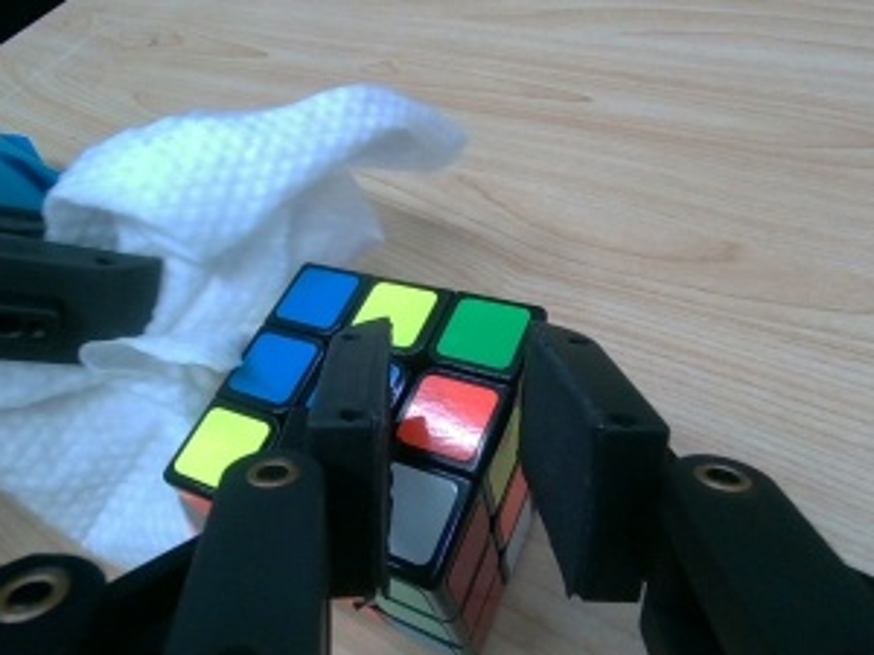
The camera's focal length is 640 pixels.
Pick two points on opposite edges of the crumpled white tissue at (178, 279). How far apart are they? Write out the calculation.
Actual size: about 10.8 cm
Edge pixels: (21, 503), (306, 98)
Size in the image = sqrt((306 - 21)^2 + (503 - 98)^2) = 495 px
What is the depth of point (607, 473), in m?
0.071
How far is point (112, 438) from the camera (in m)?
0.139
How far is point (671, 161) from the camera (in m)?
0.214
